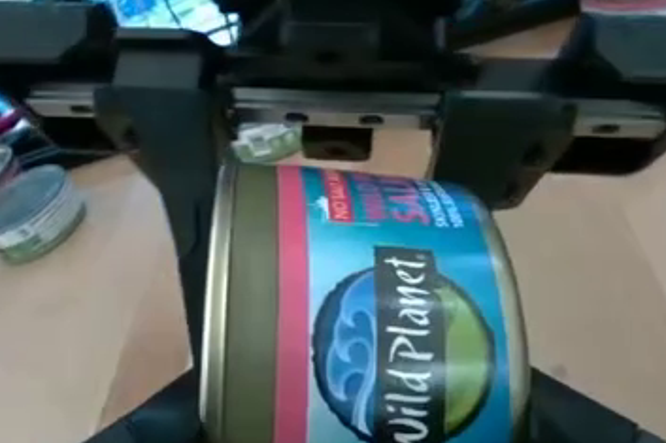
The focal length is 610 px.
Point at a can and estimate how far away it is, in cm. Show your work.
Pixel: (366, 357)
Endpoints: (201, 380), (528, 393)
Span in pixels = √((528 - 201)² + (393 - 380)²) = 327 px
Physical span ≈ 4.3 cm
Distance = focal length · physical span / span in pixels = 610 · 4.3 / 327 = 8.0 cm
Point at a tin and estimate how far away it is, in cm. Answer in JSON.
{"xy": [27, 217], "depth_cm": 45.1}
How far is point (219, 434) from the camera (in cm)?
7.5
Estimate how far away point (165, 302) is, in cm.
37.0
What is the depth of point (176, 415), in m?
0.08
